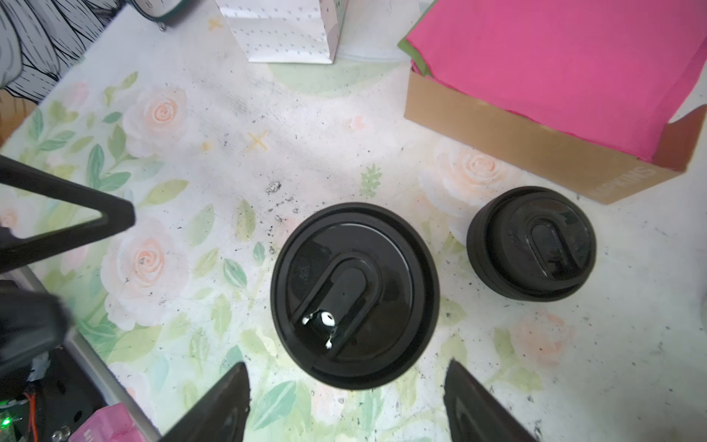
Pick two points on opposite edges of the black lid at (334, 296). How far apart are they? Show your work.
Real span ~ 8.1 cm
Edges: (271, 296), (438, 296)
Span in the image = 438 - 271 = 167 px
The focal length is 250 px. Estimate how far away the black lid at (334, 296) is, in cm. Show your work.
Distance = focal length * real span / span in the image = 250 * 8.1 / 167 = 12.1 cm
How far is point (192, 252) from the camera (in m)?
0.267
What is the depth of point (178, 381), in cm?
24.2
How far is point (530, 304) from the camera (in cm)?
21.7
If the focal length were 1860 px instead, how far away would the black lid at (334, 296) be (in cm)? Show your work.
Distance = focal length * real span / span in the image = 1860 * 8.1 / 167 = 90.2 cm
